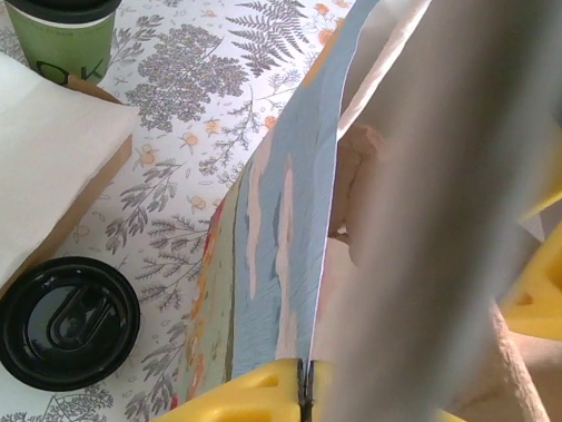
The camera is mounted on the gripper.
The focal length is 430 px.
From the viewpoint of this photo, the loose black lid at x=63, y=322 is 30 cm away.
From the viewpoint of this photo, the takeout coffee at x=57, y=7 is 31 cm away.
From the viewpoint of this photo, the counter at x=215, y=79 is 48 cm away.
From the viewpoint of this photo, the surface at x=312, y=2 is 59 cm away.
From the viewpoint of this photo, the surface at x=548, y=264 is 11 cm away.
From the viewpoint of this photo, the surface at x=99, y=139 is 33 cm away.
